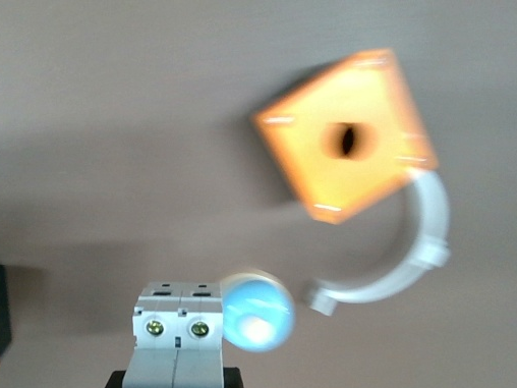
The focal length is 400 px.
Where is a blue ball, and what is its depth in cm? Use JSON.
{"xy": [259, 311], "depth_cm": 30.0}
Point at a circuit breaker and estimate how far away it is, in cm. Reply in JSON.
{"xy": [178, 351], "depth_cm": 15.7}
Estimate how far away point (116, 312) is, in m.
0.34
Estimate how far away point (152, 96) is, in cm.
28.0
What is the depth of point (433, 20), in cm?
26.7
